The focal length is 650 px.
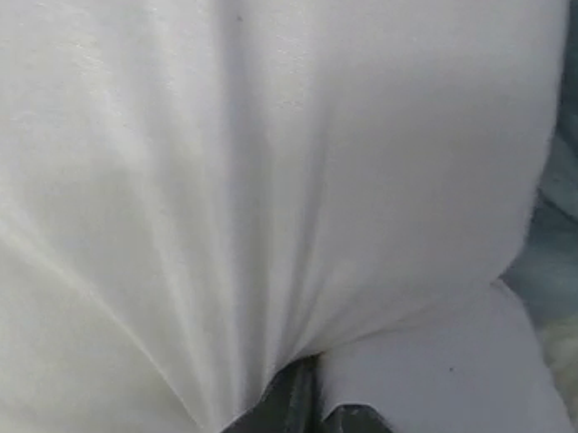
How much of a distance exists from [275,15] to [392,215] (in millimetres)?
49

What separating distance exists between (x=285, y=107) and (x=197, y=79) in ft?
0.065

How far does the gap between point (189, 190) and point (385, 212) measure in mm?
43

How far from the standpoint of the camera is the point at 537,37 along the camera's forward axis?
147 millimetres

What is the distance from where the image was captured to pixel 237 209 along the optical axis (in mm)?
143

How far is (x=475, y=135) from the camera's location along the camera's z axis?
146 millimetres

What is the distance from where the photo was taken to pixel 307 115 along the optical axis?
0.464 feet

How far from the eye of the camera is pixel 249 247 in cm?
14.2

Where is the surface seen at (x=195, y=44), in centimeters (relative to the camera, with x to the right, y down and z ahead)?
(-1.9, -3.6, 14.4)

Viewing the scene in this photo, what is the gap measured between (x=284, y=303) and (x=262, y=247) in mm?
13

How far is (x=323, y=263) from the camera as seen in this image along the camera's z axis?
143 mm

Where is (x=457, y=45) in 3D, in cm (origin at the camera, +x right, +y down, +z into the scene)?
(3.7, -3.7, 14.3)

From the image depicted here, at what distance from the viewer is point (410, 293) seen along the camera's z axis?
0.149m

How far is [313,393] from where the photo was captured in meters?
0.116

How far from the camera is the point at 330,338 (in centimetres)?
14.6

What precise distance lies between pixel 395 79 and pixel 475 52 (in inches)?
0.76

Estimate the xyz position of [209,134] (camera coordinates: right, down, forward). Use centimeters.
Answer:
(-1.7, -1.7, 14.4)

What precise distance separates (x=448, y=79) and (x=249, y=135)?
4.5 centimetres
